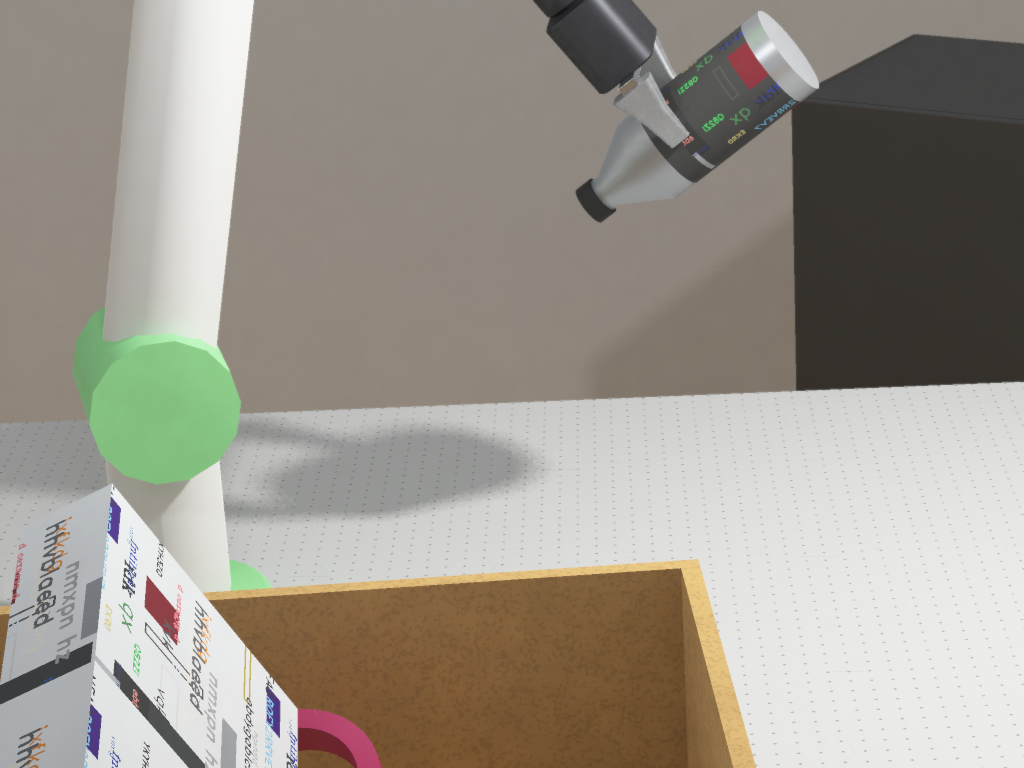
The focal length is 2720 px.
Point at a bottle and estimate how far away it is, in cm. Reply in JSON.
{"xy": [711, 116], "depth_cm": 189.5}
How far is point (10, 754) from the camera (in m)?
1.31
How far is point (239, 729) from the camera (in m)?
1.46
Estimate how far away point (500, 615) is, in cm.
162.8
